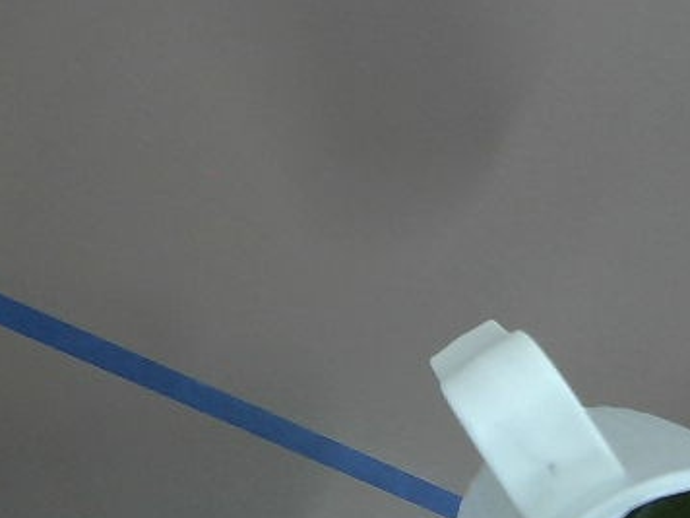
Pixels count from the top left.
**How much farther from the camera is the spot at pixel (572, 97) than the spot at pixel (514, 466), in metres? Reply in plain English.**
About 0.166 m further away.

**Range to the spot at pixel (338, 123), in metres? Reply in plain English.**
Close to 0.318 m.

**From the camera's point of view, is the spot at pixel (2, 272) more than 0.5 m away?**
no

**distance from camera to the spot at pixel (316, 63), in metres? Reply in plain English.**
I'd estimate 0.313 m.

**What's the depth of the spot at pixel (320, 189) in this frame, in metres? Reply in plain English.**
I'd estimate 0.322 m.

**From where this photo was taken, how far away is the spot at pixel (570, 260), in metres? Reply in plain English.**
The spot at pixel (570, 260) sits about 0.341 m away.

